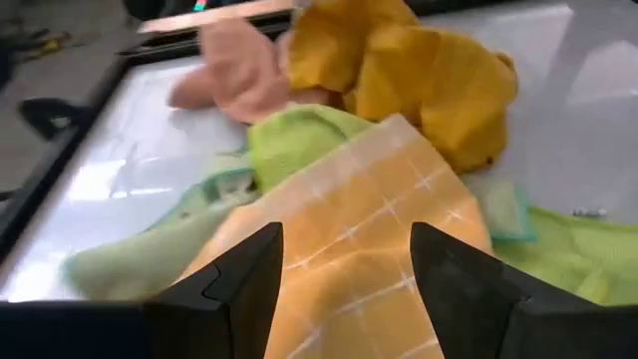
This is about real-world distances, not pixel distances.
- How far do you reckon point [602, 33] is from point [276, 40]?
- 0.431 m.
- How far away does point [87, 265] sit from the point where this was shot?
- 0.209 m.
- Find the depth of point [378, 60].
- 0.279 m.
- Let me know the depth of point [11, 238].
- 0.329 m.
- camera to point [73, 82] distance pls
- 2.514 m.
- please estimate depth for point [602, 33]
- 0.387 m.
